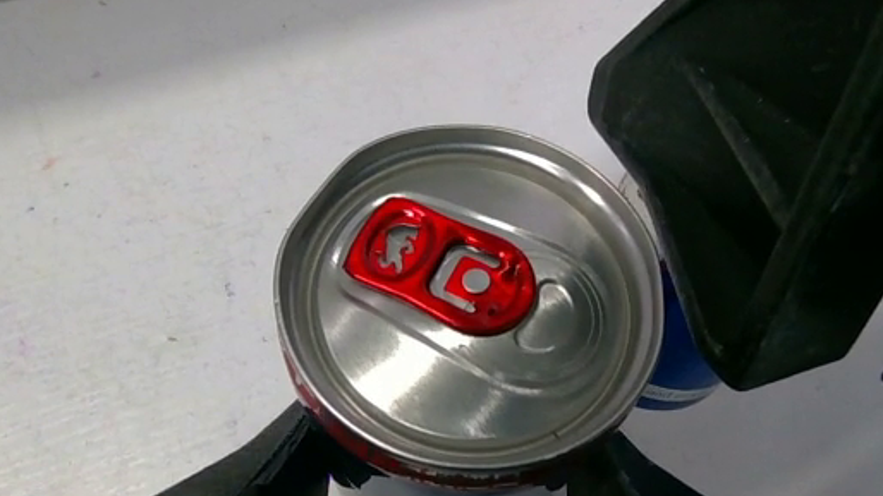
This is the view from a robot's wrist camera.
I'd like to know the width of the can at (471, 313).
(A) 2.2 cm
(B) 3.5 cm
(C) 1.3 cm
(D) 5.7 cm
D
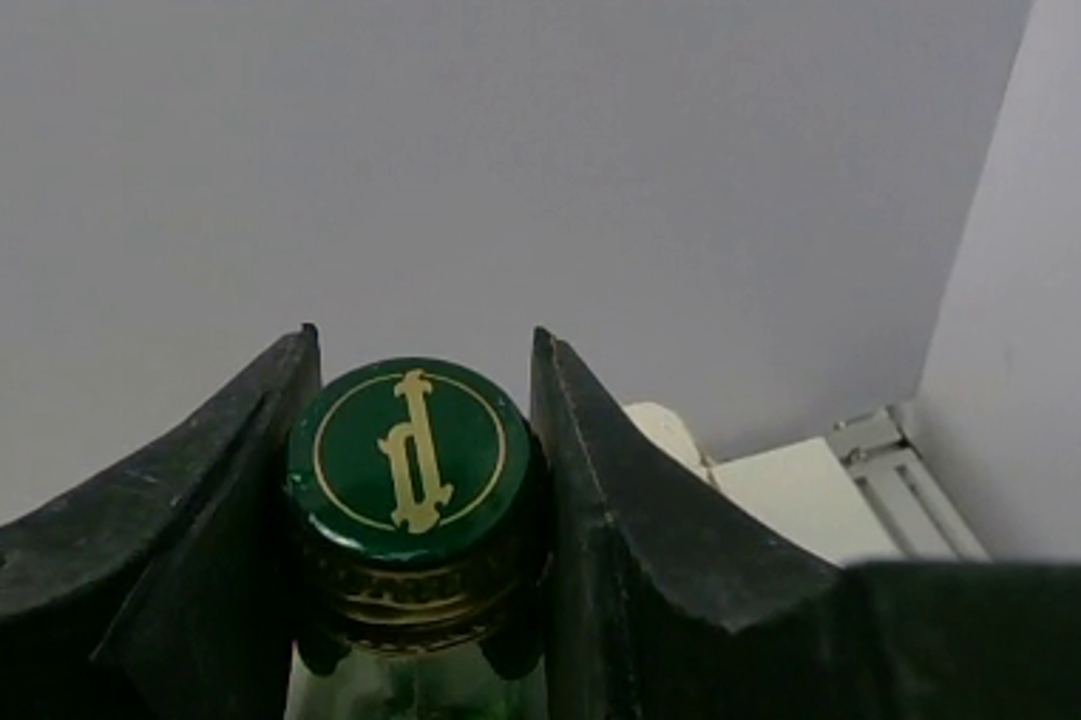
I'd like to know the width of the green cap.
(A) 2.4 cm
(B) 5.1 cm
A
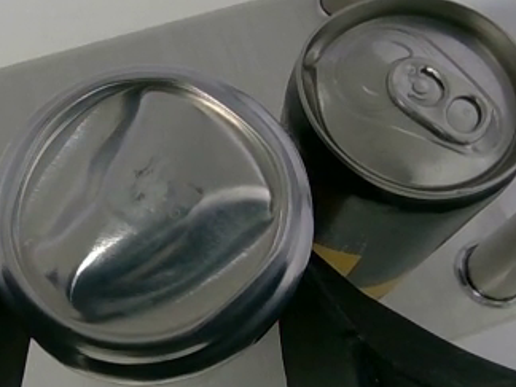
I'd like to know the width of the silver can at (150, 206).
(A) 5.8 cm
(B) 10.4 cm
A
